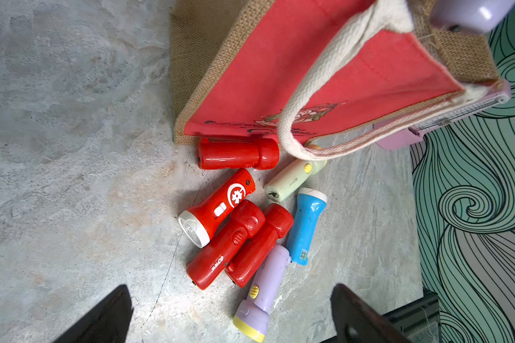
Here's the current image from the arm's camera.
| the lilac flashlight near x=251, y=318 side relative to gripper (left/right) | right |
| the lilac flashlight near x=251, y=318 along-axis offset from the gripper tips (centimetres) | 9.9 |
| Tool tip up/down in camera frame to the lilac flashlight near x=251, y=318 | down |
